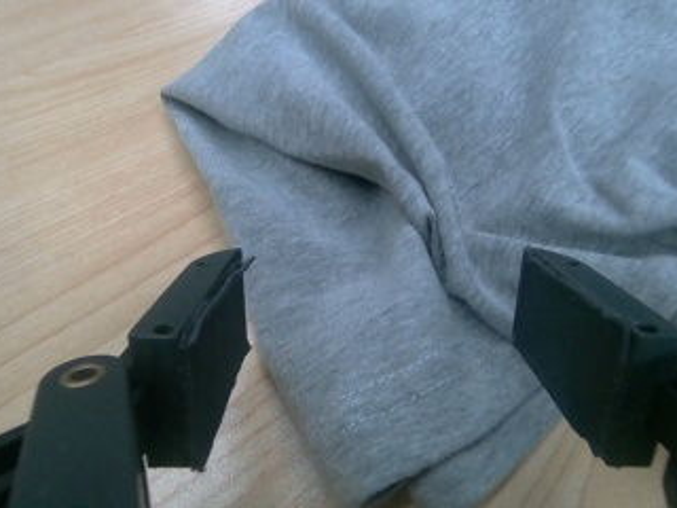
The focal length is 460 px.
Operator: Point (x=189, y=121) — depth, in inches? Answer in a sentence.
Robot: Along the camera's viewing axis, point (x=189, y=121) is 5.9in out.
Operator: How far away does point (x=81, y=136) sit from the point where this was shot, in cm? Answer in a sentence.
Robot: In this image, the depth of point (x=81, y=136) is roughly 16.0cm.
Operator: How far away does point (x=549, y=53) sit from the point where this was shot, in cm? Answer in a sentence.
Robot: The z-distance from the camera to point (x=549, y=53) is 12.7cm.
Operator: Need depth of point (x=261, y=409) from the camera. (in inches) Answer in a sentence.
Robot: The z-distance from the camera to point (x=261, y=409) is 4.5in.
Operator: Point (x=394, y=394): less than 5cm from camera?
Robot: No.
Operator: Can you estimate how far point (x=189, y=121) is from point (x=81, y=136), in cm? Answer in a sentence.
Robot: The estimated distance from point (x=189, y=121) to point (x=81, y=136) is 4.3cm.
